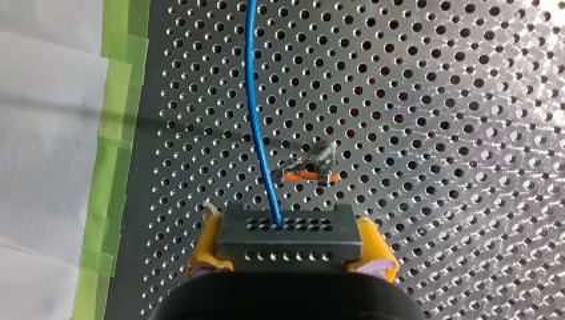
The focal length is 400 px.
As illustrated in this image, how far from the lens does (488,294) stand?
373mm

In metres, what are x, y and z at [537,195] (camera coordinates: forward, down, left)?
(0.353, 0.021, -0.222)

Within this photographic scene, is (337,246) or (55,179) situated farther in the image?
(55,179)

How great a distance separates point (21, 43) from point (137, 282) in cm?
28.5

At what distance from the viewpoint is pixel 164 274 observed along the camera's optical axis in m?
0.434

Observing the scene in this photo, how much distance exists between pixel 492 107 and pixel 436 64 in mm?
61

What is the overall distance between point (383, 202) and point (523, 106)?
14.4 cm

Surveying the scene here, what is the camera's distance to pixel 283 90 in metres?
0.386

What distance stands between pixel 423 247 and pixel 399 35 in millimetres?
195

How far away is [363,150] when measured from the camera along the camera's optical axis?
37.5cm

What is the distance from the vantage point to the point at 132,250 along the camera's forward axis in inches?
17.23

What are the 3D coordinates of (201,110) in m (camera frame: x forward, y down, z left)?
(0.400, -0.061, 0.082)

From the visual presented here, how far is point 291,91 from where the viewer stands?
1.247 feet

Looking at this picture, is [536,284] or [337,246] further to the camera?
[536,284]

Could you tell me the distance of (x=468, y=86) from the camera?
1.151ft

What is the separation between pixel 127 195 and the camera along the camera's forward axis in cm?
42.9

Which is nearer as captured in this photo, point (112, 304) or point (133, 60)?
point (133, 60)

